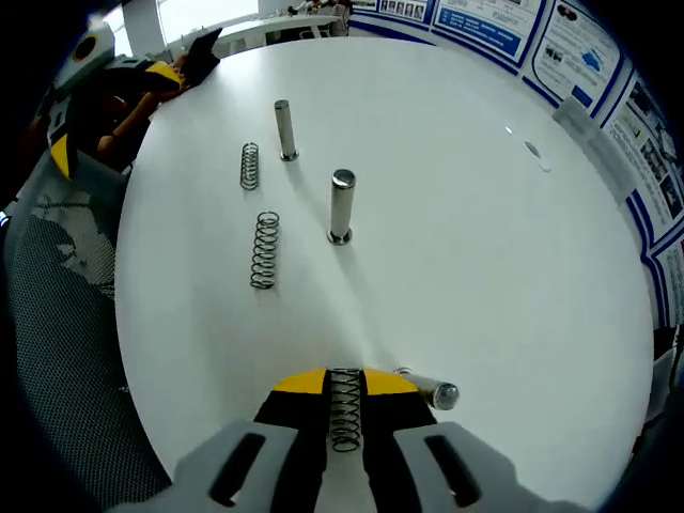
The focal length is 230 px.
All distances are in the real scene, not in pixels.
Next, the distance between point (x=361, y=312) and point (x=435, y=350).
5.4 centimetres.
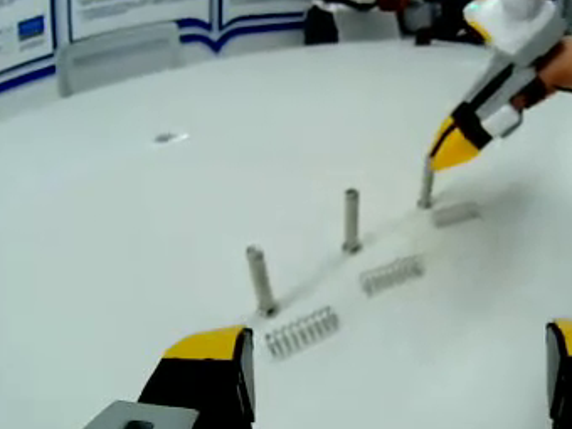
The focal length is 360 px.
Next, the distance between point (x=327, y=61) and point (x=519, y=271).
95.1 centimetres.
